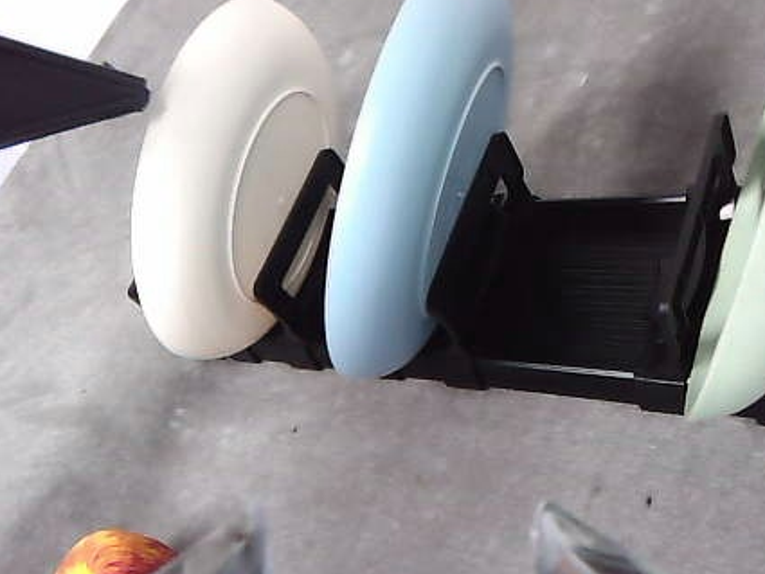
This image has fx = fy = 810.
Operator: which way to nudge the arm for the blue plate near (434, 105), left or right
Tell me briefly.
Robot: Measured against the claw, the blue plate lies right.
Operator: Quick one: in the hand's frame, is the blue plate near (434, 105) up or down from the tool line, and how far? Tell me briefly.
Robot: The gripper should go 5.6 centimeters up.
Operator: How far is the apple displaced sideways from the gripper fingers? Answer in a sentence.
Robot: Laterally, the apple lies away from the gripper tips by 14.8 centimeters left.
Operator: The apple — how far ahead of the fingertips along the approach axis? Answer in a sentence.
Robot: Counting only the direction the gripper points, the apple is ahead of the jaw tips by 23.7 centimeters.
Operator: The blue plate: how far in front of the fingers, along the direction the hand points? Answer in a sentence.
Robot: The along-axis distance from the fingertips to the blue plate works out to 20.2 centimeters.
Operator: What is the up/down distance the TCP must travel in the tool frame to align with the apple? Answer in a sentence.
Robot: Looking through the wrist camera, the vertical separation between the gripper's forward line and the apple is 16.8 centimeters down.
